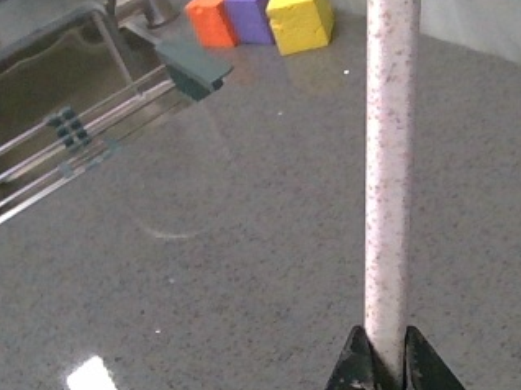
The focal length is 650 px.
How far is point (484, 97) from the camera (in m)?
0.586
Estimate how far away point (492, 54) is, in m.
0.636
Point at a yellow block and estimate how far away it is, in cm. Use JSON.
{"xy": [300, 12], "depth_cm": 73.6}
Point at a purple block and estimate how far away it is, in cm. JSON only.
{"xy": [244, 4], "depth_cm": 78.0}
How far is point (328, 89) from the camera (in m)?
0.685
